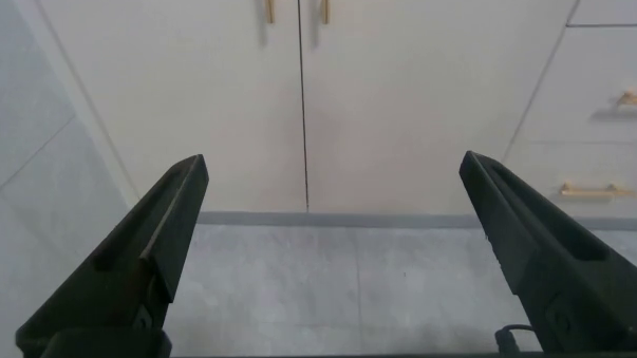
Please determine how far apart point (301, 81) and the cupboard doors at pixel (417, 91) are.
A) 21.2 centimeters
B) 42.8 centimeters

A

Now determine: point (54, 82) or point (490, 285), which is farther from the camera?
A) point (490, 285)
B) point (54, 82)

A

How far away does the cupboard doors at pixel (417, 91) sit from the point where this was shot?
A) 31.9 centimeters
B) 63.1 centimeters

B

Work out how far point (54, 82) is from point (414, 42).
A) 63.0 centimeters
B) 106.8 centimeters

A

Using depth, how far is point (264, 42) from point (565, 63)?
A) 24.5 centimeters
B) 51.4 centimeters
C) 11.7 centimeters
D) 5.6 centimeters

B

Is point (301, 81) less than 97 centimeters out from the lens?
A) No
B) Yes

B

